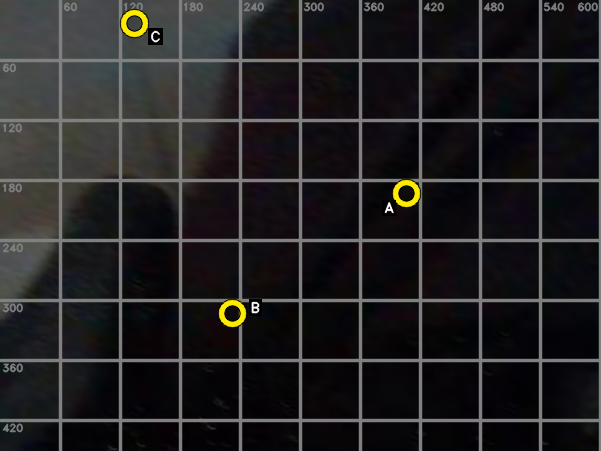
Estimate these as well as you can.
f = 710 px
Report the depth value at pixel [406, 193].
About 7.2 cm from the camera.
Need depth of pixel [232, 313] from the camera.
7.2 cm or so.
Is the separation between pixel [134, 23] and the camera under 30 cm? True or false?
False
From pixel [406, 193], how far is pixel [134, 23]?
Roughly 45.3 cm.
